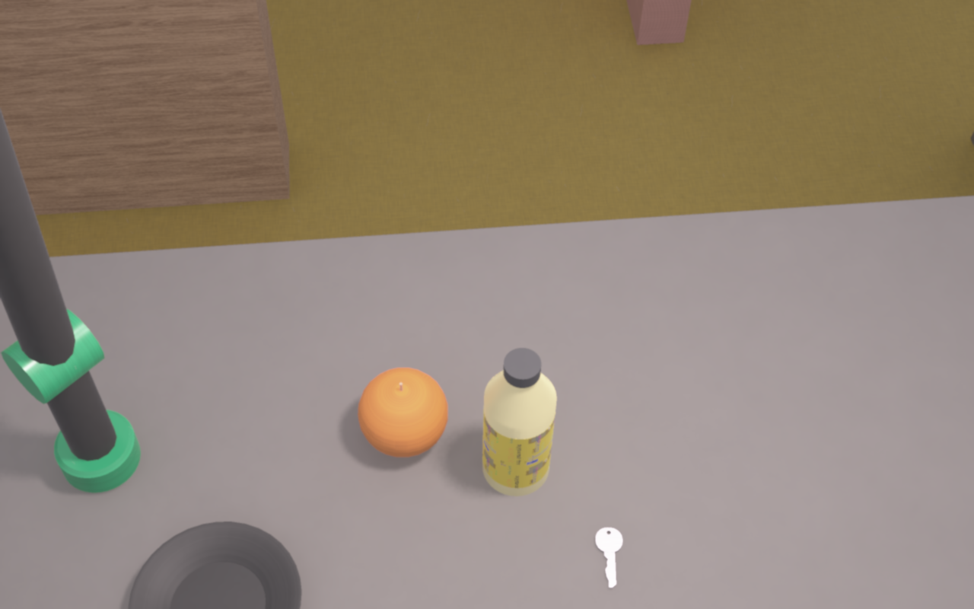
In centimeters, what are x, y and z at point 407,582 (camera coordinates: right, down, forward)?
(-6.7, 23.5, 107.6)

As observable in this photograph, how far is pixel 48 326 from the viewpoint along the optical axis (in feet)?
3.07

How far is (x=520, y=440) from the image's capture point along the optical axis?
3.433 feet

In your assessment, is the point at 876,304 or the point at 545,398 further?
the point at 876,304

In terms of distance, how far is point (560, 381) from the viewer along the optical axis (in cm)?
119.7

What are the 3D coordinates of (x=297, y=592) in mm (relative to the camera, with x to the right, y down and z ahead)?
(-156, 238, 1051)

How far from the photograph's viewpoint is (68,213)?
247.1 centimetres

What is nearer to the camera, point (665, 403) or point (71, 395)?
point (71, 395)

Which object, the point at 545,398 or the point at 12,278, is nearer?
the point at 12,278

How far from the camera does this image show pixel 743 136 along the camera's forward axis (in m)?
2.62

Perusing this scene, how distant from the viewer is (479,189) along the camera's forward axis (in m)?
2.52

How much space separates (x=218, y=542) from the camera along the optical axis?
1083 mm

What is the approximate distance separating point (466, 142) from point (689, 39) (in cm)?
57.6

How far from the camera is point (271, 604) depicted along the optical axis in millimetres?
1055

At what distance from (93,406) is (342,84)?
5.677 ft

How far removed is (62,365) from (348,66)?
5.992ft

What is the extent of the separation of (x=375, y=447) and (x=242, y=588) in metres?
0.16

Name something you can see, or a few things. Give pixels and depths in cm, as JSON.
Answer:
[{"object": "key", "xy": [609, 550], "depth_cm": 109.2}]
